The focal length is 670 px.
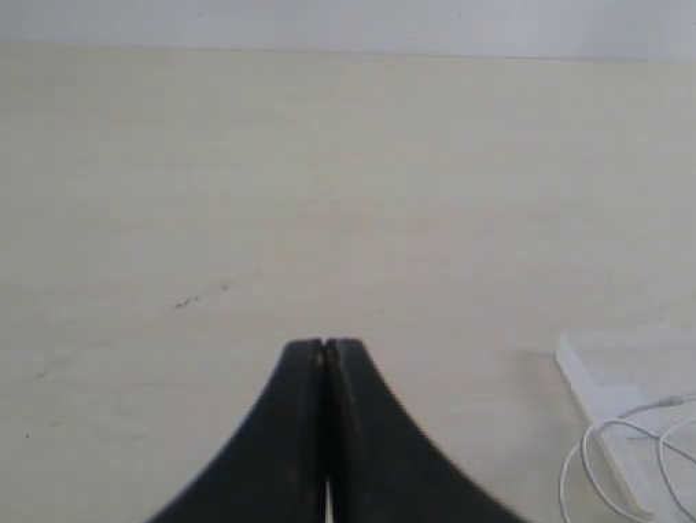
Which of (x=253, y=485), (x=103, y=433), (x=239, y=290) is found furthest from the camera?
(x=239, y=290)

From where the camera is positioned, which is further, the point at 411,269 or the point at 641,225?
the point at 641,225

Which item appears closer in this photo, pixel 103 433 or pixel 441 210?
pixel 103 433

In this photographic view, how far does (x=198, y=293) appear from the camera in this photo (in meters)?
0.38

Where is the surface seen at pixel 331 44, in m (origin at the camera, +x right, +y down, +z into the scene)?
(-0.016, -0.215, 0.657)

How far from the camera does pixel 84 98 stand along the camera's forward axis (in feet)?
1.79

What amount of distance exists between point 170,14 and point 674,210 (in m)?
0.46

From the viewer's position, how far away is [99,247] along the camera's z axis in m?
0.40

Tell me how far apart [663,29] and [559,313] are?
44.5cm

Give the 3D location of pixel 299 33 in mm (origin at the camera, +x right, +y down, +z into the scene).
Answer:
(-47, -222, 645)

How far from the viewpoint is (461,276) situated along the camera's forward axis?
0.41 meters

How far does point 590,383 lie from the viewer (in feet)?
1.18

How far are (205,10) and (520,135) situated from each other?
311mm

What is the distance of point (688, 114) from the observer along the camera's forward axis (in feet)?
2.03

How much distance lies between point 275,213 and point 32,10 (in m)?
0.35

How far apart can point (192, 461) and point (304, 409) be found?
0.745 ft

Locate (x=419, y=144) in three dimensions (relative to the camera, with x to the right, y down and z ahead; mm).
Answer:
(57, -93, 533)

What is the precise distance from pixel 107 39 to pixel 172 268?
13.35 inches

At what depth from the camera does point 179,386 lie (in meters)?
0.33

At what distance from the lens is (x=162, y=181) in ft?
1.51

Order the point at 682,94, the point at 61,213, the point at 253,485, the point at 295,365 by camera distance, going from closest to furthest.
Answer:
the point at 253,485 < the point at 295,365 < the point at 61,213 < the point at 682,94

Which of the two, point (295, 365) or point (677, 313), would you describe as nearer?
point (295, 365)

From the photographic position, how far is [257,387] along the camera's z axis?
1.095 feet
